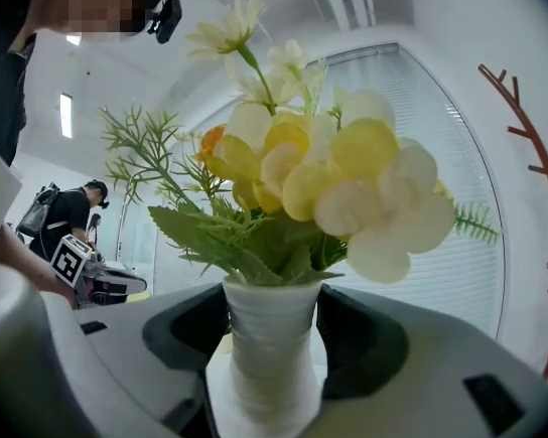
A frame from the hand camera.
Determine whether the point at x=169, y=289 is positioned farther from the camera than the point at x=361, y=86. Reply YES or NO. YES
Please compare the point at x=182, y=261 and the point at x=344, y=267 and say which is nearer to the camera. the point at x=344, y=267
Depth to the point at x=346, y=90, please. roughly 559 mm
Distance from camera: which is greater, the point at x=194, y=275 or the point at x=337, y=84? the point at x=194, y=275
